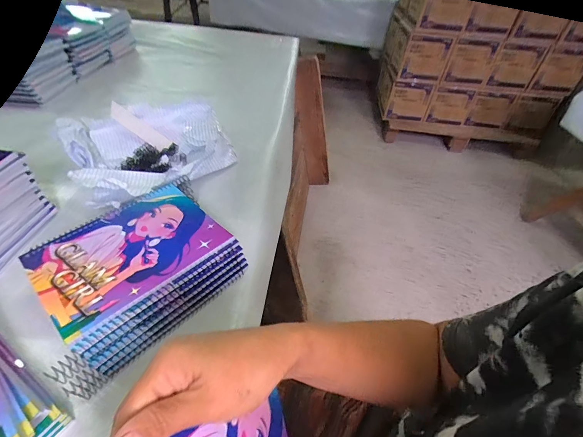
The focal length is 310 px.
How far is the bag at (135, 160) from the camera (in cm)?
57.2
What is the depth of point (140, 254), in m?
0.37
